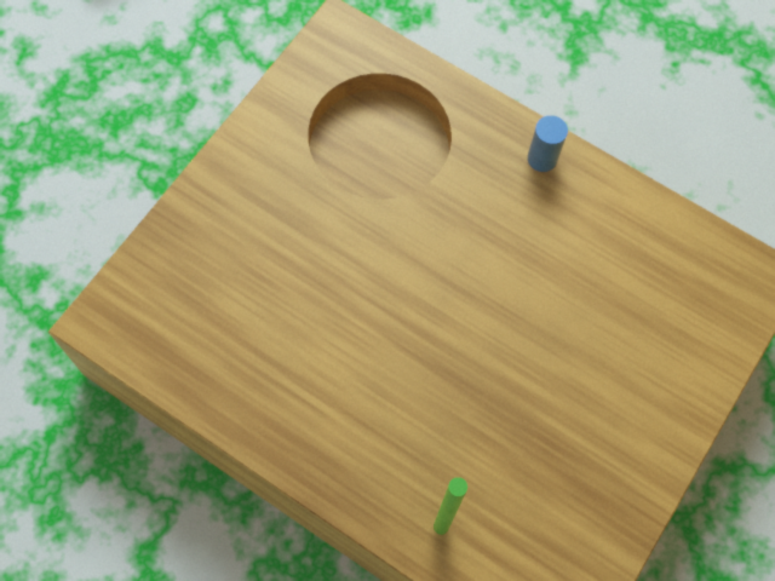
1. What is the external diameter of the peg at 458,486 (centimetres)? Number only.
0.5
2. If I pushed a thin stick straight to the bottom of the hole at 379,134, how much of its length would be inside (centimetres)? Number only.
1.2
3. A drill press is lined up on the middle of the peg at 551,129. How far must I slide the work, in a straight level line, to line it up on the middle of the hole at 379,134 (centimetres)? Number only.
5.9
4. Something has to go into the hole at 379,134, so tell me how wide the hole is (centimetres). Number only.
5.2
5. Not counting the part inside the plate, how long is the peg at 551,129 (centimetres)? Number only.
2.1
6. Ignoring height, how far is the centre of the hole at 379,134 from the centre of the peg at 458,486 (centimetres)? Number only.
14.2
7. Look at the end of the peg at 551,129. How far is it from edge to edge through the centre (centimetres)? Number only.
1.1
